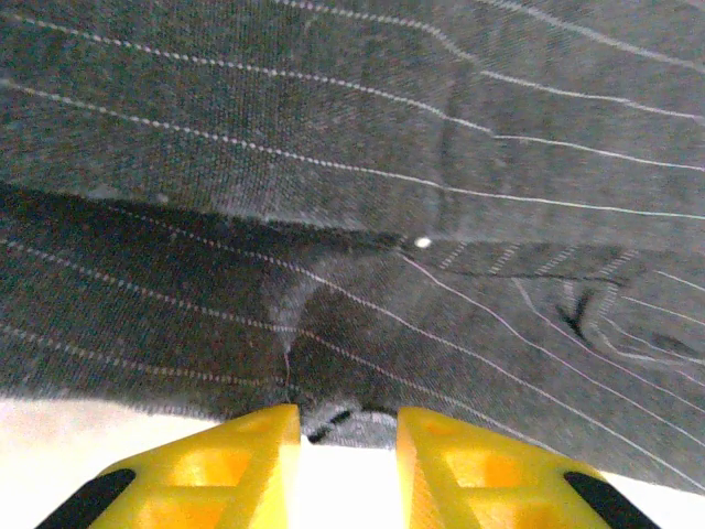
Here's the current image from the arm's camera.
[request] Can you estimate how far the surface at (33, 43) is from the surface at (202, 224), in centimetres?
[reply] 4.4 cm
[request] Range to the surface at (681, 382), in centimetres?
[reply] 15.1 cm
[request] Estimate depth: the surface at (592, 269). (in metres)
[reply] 0.126 m
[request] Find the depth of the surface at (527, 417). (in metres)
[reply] 0.127 m
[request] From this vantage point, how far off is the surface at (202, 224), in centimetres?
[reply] 9.7 cm
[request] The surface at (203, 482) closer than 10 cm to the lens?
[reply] yes
